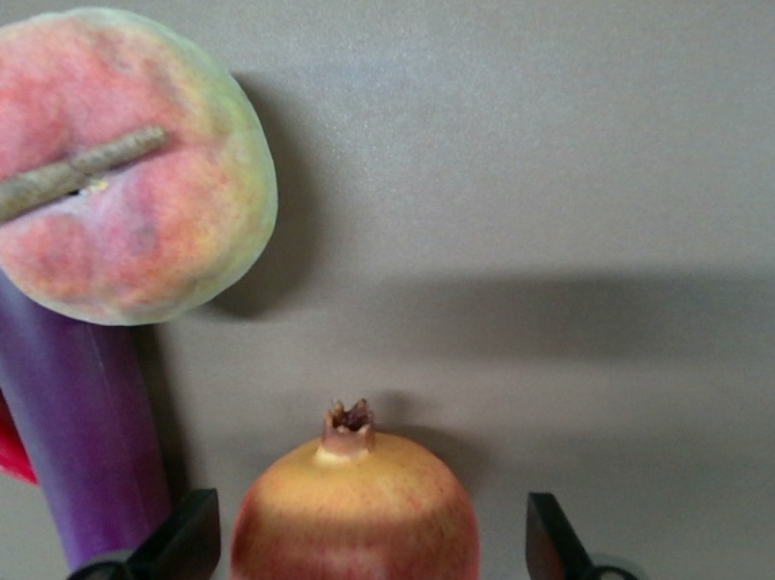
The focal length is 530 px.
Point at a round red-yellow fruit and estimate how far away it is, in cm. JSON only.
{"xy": [356, 542], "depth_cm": 13.0}
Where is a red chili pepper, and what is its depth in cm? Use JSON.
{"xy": [0, 450], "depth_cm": 19.8}
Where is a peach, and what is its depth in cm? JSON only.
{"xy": [142, 245], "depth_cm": 12.3}
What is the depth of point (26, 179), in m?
0.12
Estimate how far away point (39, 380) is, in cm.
16.5
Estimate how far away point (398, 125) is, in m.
0.17
